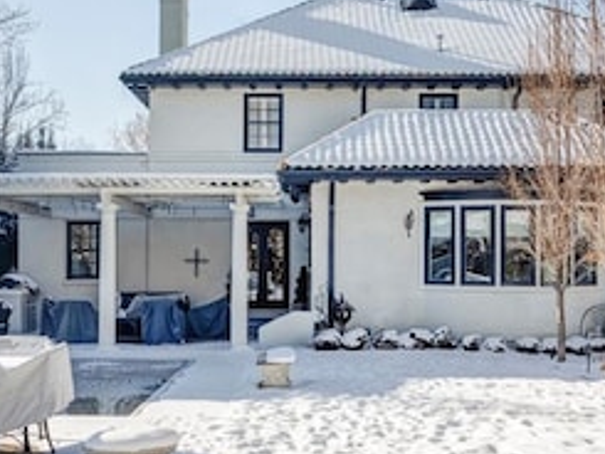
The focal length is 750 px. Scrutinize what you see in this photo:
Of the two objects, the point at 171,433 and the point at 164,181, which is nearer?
the point at 171,433

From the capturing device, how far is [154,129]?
19.4 m

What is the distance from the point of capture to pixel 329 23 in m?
21.7

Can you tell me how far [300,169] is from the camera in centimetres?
1464

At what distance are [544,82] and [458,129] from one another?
3374 millimetres

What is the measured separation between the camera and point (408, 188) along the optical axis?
15136 mm

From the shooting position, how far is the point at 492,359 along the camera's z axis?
13.4 metres

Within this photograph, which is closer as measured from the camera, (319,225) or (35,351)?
(35,351)

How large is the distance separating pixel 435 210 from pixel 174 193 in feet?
17.1

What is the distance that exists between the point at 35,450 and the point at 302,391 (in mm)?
3792

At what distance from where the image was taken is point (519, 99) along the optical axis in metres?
18.6

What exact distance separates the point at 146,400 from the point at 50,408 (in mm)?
2523

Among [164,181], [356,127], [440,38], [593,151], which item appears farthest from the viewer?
[440,38]

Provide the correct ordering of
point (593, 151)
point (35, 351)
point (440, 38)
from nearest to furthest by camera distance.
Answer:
point (35, 351) < point (593, 151) < point (440, 38)

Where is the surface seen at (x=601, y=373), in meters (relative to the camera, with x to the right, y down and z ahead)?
(4.80, 2.35, 11.97)

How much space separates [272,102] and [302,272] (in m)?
4.50

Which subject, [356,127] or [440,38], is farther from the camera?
[440,38]

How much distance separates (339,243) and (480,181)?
3.06 m

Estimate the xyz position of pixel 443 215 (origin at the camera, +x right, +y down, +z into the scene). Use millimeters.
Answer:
(2857, -231, 15083)

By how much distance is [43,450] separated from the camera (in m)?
7.81

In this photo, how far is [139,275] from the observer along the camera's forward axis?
19762 mm

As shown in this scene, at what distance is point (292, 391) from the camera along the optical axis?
10.4 m

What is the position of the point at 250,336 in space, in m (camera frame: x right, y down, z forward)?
(-1.14, 2.43, 16.61)
